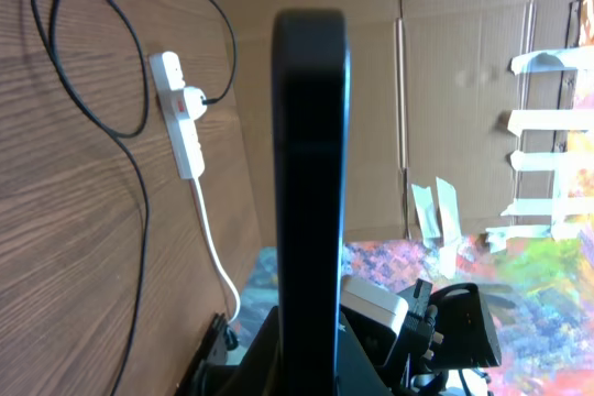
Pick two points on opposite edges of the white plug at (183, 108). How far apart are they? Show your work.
Actual size ≈ 20.3 cm
Opposite edges: (169, 51), (201, 173)
Size in the image = √((201 - 169)² + (173 - 51)²) = 126 px
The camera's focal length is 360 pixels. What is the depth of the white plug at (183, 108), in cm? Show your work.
Distance from the camera = focal length · actual size / size in the image = 360 · 20.3 / 126 = 58.0 cm
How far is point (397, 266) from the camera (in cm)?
111.3
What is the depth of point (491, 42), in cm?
86.8
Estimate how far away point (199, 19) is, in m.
0.756
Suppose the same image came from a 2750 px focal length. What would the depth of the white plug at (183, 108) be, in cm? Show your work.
Distance from the camera = focal length · actual size / size in the image = 2750 · 20.3 / 126 = 443.1 cm
